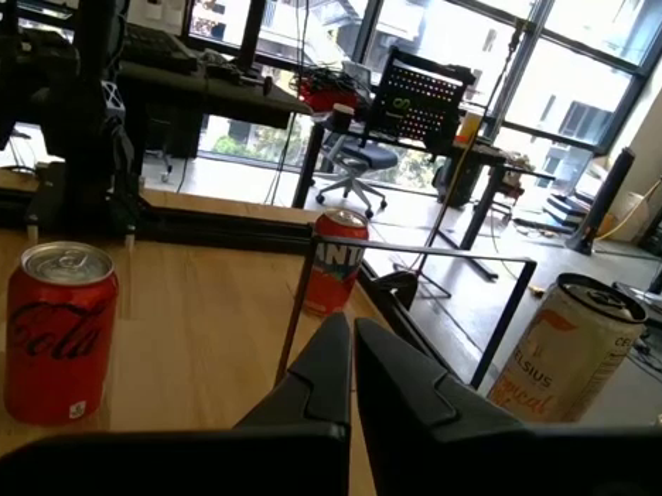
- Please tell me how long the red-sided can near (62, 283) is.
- 5.0 inches
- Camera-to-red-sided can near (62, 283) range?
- 11.1 inches
